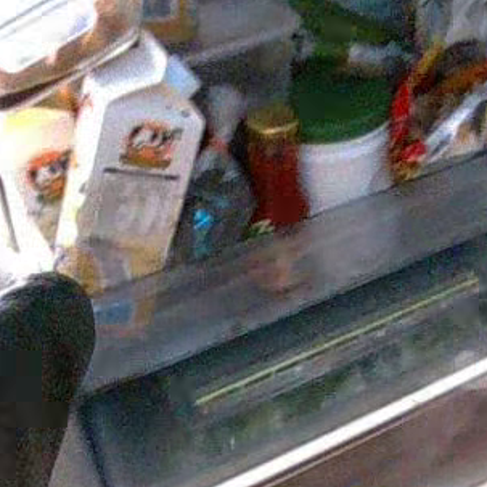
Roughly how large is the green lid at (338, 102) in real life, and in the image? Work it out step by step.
Physical size ≈ 7.9 cm
Edges: (291, 105), (391, 99)
Apparent size = √((391 - 291)² + (105 - 99)²) = 100 px
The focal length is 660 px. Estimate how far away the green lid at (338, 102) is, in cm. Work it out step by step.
Distance from the camera = focal length · physical size / apparent size = 660 · 7.9 / 100 = 52.1 cm
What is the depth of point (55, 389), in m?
0.089
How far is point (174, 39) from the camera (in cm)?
48.4
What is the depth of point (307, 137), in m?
0.497
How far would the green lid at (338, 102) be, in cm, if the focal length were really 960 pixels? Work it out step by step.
Distance from the camera = focal length · physical size / apparent size = 960 · 7.9 / 100 = 75.8 cm
